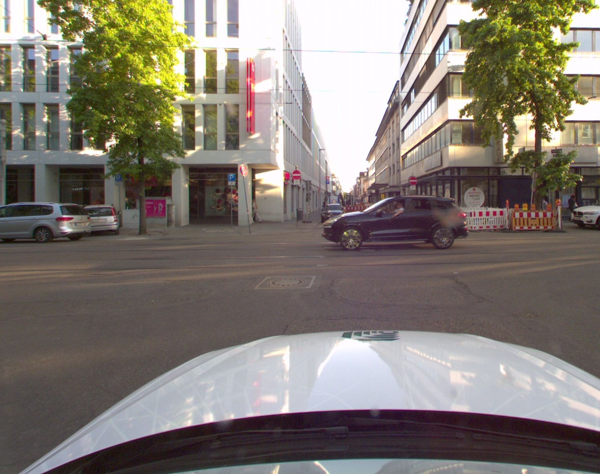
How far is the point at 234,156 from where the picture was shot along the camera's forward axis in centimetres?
2213

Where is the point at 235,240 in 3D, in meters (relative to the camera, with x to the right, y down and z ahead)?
(-2.40, 0.09, 14.63)

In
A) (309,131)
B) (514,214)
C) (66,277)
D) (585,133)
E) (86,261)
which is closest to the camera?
(66,277)

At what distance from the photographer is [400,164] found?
131 ft

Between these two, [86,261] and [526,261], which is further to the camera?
[86,261]

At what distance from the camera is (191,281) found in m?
7.21

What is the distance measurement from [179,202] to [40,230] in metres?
7.61

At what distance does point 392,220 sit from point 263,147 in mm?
13291

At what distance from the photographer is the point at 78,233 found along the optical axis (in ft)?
54.7

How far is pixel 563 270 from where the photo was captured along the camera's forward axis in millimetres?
6486

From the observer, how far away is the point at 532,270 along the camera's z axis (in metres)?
6.67

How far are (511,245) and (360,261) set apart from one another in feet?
17.6

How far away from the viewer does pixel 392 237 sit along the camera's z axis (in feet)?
34.8

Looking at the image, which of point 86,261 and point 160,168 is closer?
point 86,261

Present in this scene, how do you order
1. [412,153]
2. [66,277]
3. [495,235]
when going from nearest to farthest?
[66,277] < [495,235] < [412,153]

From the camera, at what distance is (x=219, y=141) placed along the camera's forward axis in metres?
22.1

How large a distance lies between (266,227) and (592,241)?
53.5 feet

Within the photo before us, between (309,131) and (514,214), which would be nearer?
(514,214)

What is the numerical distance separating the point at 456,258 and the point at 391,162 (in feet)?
144

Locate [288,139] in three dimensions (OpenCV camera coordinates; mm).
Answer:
(-759, -7959, 28657)

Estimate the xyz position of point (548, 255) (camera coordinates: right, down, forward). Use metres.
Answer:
(6.69, 0.55, 8.36)

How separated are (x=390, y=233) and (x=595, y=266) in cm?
541

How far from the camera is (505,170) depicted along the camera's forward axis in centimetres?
1973
